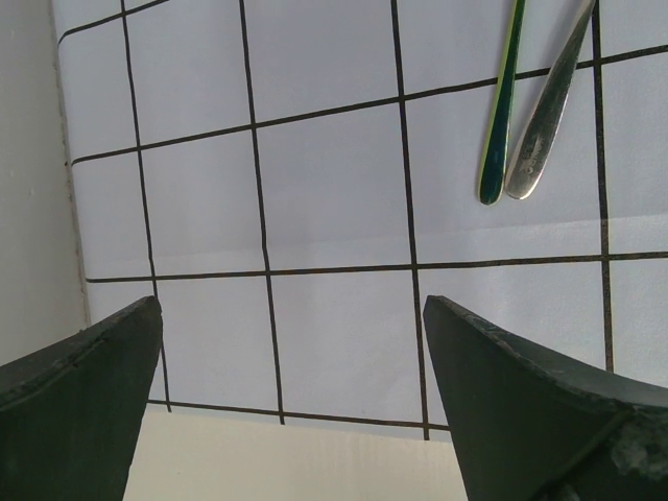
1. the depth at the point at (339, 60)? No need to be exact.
Close to 9 in.
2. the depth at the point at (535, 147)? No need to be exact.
Close to 8 in.
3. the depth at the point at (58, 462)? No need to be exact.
Close to 3 in.
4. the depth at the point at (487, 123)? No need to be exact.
Close to 8 in.
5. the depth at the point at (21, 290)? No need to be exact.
Close to 12 in.
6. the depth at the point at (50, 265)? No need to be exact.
Close to 13 in.
